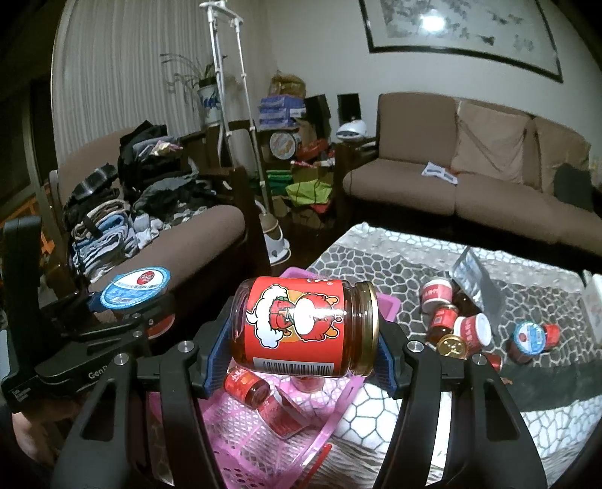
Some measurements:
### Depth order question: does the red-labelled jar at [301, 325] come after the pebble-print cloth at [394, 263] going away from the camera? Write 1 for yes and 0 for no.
0

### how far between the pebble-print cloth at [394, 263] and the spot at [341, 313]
From the pebble-print cloth at [394, 263] to the spot at [341, 313] it is 48.8 centimeters.

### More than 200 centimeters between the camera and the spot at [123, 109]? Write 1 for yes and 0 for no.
0

